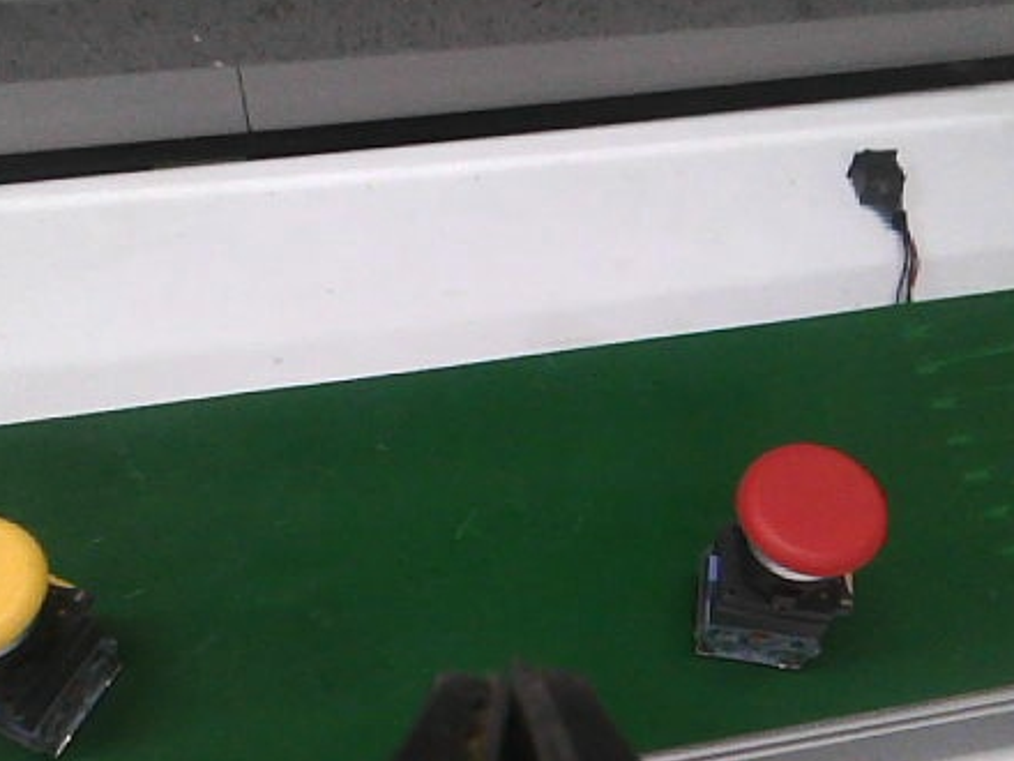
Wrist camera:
Before I do anything, I need to know how wide the red button is.
around 3.8 cm
